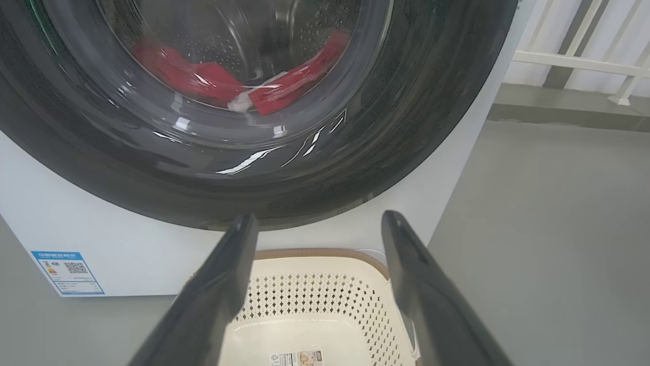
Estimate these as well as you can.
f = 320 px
The spot at (586,334) is more remote from the camera than the spot at (340,157) by 9.7 inches.
Relative to the camera, the spot at (593,236) sits at a depth of 34.9 inches.
Between the spot at (377,259) and the spot at (40,84), the one closer to the camera is the spot at (40,84).
